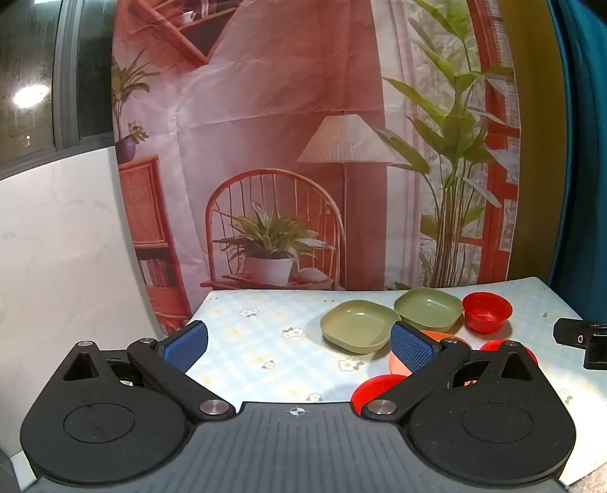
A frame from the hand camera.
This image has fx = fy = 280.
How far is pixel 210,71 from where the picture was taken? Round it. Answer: 63 cm
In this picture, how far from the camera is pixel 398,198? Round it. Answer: 68 cm
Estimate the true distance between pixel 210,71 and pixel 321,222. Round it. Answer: 53 cm
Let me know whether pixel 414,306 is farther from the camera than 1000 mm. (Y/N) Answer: N
